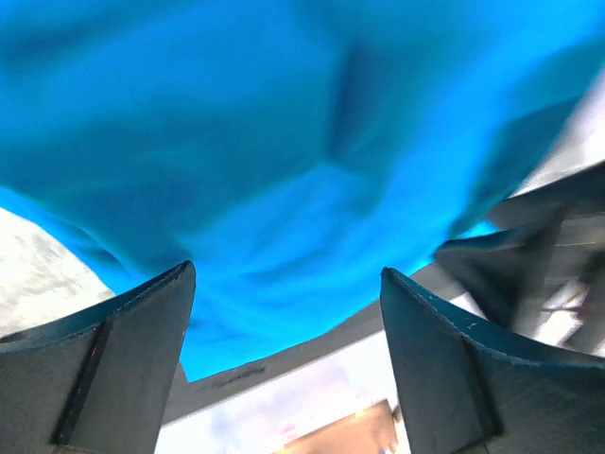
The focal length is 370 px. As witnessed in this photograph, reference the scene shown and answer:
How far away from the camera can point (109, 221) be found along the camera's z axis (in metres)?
0.13

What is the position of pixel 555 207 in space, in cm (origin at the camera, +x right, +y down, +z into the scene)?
(8.9, -0.8, 12.9)

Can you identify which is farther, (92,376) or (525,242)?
(525,242)

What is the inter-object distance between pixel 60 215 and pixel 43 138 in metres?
0.03

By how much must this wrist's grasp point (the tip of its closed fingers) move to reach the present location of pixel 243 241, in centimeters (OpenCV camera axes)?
(-1.9, -1.3, 0.8)

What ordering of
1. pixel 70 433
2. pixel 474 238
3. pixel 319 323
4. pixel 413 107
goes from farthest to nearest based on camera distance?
pixel 319 323
pixel 474 238
pixel 413 107
pixel 70 433

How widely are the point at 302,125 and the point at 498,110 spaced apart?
0.320 ft

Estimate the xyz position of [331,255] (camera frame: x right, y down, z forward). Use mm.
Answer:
(15, 13, 184)

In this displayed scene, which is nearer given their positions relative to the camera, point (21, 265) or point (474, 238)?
point (21, 265)

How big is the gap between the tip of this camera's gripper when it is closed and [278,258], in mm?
24

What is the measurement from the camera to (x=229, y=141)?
4.92 inches

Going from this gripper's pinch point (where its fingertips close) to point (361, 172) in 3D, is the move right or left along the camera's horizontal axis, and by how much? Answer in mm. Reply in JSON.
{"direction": "right", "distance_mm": 31}

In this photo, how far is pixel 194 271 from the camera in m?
0.15

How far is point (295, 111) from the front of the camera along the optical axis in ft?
0.41

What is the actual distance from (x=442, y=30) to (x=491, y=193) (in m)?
0.11

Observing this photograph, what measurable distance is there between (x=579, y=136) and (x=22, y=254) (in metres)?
0.31

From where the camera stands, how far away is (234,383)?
1.076ft

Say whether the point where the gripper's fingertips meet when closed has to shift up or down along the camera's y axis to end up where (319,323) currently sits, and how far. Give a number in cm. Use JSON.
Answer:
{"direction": "down", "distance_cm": 3.9}

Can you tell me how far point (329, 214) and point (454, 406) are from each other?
0.10 m

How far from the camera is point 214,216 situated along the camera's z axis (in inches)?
5.64

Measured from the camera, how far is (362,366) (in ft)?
1.57

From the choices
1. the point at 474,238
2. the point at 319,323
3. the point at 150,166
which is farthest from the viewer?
the point at 319,323

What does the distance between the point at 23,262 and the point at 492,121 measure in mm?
210

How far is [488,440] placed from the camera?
6.7 cm

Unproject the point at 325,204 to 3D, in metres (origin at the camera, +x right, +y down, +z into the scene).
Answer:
(0.011, -0.011, 0.162)

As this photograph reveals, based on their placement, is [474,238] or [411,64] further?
[474,238]

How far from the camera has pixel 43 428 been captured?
66 millimetres
